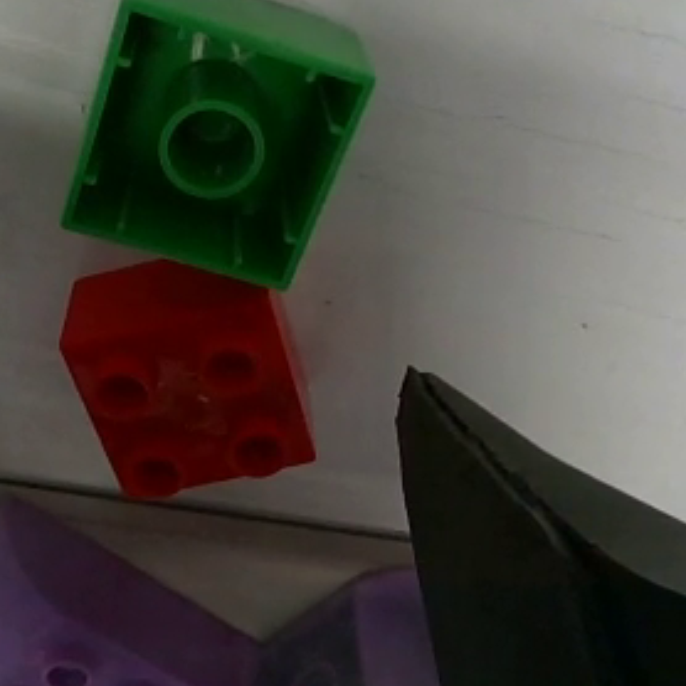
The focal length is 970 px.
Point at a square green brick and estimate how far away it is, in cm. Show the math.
Location: (230, 95)
Edges: (100, 91), (337, 169)
Size in pixels = √((337 - 100)² + (169 - 91)²) = 250 px
Physical size ≈ 3.1 cm
Depth = focal length × physical size / size in pixels = 970 × 3.1 / 250 = 12.0 cm
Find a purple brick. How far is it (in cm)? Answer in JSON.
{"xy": [87, 657], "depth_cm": 17.0}
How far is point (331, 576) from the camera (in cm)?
18.9
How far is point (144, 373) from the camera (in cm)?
14.0
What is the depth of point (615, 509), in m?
0.093
